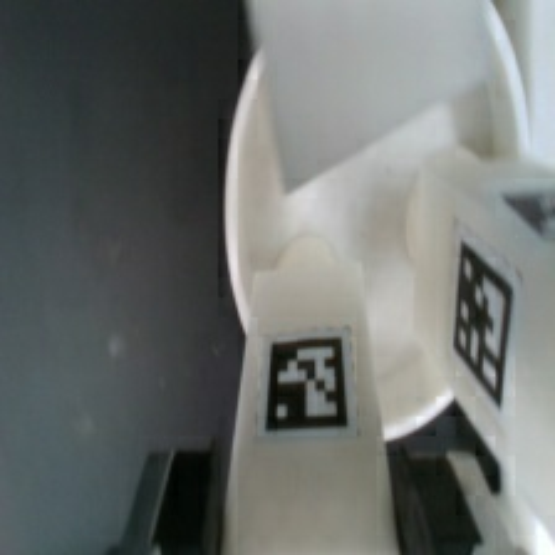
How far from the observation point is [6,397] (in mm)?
187

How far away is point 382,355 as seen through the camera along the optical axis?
16.9 centimetres

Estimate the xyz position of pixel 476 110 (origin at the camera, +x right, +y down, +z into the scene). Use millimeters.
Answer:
(71, -34, 144)

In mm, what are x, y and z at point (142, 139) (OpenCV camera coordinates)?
(-57, -31, 160)

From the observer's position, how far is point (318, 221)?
0.516 feet

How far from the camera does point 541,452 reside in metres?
0.089

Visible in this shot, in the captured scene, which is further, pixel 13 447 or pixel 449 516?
pixel 13 447

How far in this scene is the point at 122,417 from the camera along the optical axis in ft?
0.614

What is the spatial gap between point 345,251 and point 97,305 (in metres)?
0.110

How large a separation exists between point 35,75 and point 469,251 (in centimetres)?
16.2

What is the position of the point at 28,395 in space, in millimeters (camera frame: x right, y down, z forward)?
(-120, 33, 186)

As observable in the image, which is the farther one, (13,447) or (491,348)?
(13,447)

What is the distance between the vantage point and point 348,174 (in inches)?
6.02

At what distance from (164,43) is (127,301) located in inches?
2.59

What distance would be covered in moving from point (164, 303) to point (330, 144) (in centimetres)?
12.6

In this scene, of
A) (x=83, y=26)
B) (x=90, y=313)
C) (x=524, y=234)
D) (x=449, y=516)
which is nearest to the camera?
(x=449, y=516)

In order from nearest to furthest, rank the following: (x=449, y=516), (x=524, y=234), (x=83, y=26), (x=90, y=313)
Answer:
(x=449, y=516)
(x=524, y=234)
(x=83, y=26)
(x=90, y=313)

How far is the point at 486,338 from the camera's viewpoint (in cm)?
10.5

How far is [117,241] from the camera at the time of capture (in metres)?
0.169

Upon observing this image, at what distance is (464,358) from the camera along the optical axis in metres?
0.115

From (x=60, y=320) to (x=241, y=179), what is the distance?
0.323 ft

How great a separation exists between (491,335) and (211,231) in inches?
4.26

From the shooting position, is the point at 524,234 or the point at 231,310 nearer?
the point at 524,234
